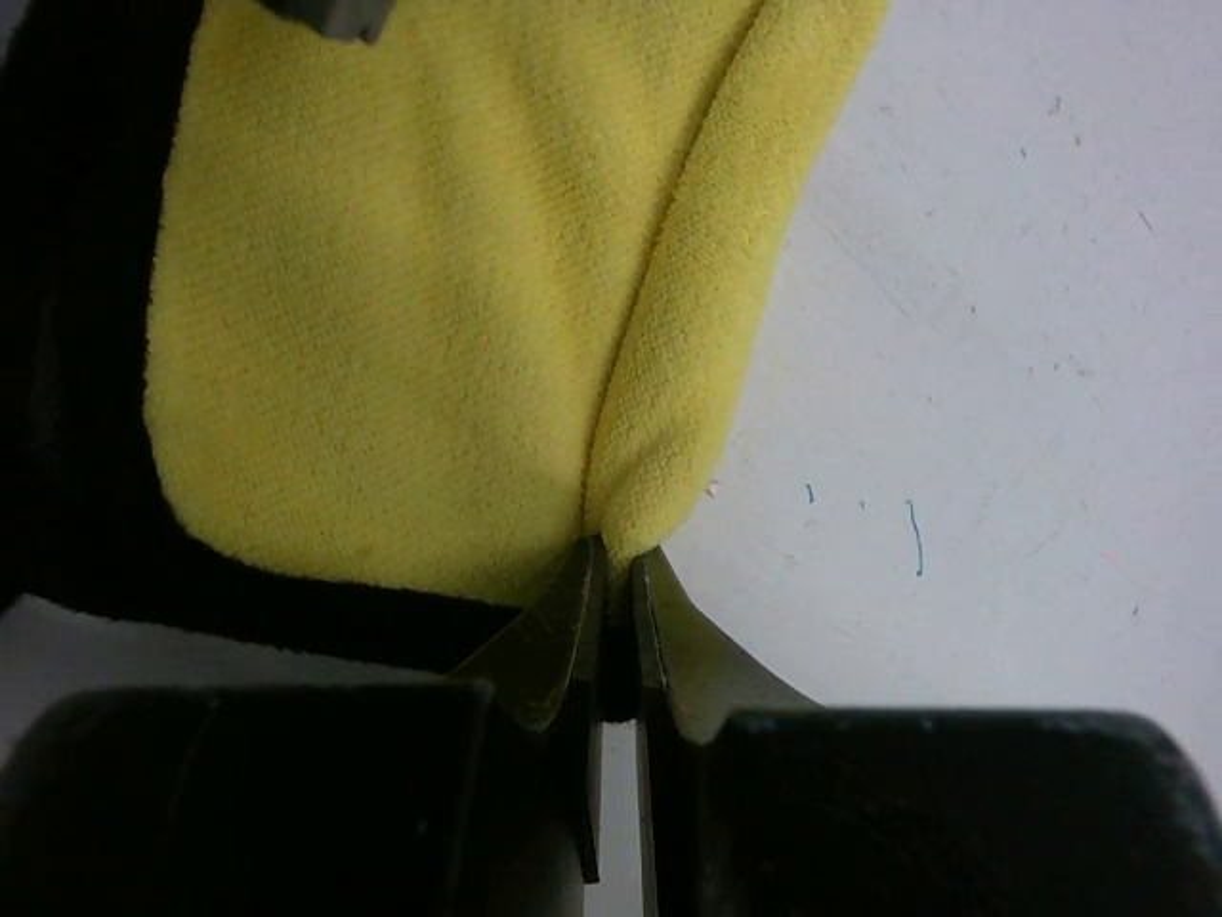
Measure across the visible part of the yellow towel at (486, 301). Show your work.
True span ≈ 11.7 cm
Edges: (151, 301), (762, 301)
Apparent span = 762 − 151 = 611 px
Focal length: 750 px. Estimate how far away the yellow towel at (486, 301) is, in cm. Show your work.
Distance from the camera = focal length × true span / apparent span = 750 × 11.7 / 611 = 14.4 cm
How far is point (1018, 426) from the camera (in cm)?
23.2
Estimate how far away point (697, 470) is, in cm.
15.9
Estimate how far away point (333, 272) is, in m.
0.13
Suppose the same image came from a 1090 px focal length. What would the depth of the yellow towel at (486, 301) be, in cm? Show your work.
Distance from the camera = focal length × true span / apparent span = 1090 × 11.7 / 611 = 20.9 cm
